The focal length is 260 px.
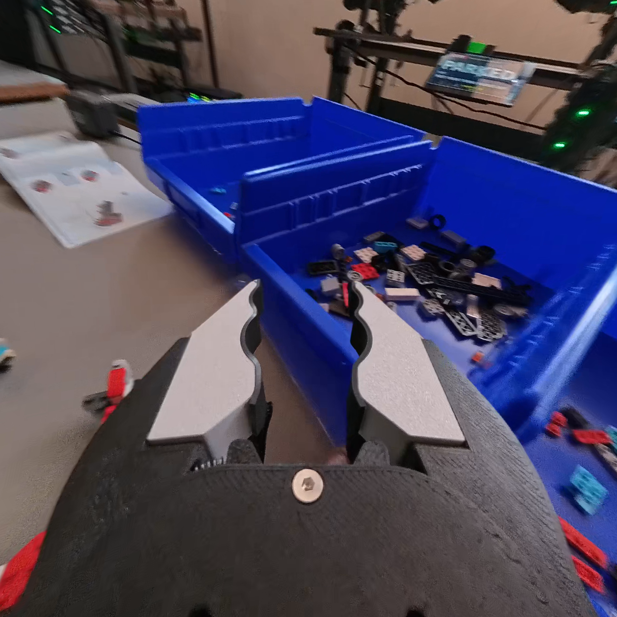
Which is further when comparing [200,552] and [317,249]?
[317,249]

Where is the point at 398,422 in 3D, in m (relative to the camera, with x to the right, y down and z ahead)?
(0.023, 0.029, 0.066)

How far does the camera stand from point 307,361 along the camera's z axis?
0.687 feet

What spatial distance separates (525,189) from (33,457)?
46.5 centimetres

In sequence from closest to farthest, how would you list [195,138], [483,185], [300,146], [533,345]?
[533,345] < [483,185] < [195,138] < [300,146]

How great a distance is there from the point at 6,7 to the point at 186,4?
206.8cm

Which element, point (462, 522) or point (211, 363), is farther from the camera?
point (211, 363)

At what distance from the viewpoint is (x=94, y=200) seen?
344 millimetres

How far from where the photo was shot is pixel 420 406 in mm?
71

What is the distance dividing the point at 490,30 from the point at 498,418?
2.566 m

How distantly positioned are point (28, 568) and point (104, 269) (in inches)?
9.10

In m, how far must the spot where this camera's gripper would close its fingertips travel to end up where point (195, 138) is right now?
0.317

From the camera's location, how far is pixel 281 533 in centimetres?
4.4

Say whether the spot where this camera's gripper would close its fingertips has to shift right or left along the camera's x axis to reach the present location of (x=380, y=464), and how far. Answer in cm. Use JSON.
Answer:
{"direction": "right", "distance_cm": 1.7}

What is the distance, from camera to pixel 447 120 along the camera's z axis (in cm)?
163.7

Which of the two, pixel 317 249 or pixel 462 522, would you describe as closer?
pixel 462 522

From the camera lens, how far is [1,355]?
0.185 metres

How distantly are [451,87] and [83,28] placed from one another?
2687 mm

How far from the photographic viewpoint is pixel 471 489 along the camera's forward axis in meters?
0.054

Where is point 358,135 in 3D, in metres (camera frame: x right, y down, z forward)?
(0.076, -0.264, 0.395)

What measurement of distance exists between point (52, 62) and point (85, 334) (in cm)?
497.6

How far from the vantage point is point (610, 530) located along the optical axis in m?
0.154

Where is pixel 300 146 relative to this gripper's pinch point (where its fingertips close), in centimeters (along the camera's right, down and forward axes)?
(-1.2, -27.0, 30.2)

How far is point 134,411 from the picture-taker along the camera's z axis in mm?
67

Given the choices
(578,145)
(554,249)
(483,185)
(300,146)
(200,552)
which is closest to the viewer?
(200,552)

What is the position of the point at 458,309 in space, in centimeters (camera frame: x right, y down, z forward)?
(15.3, 0.1, 26.3)

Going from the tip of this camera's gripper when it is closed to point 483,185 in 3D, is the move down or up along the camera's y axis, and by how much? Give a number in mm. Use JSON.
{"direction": "up", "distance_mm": 131}
